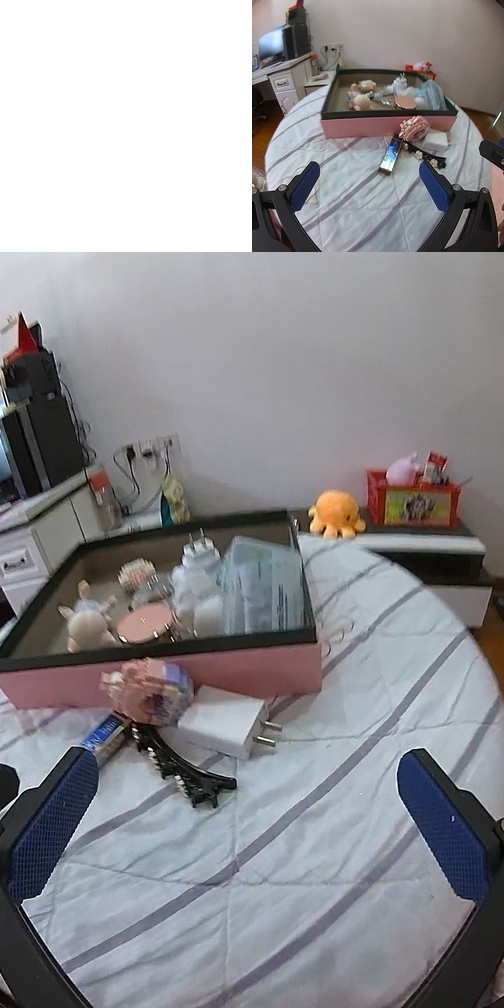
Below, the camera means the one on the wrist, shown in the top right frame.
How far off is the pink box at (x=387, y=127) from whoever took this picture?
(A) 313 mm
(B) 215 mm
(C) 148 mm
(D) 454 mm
(B) 215 mm
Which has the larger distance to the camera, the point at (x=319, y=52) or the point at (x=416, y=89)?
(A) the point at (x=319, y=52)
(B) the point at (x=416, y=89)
(A) the point at (x=319, y=52)
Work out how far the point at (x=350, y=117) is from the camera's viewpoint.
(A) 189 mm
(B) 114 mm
(A) 189 mm
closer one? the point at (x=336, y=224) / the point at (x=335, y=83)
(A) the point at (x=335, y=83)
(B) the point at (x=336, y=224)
(B) the point at (x=336, y=224)
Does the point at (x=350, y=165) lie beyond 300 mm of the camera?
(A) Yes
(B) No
(B) No
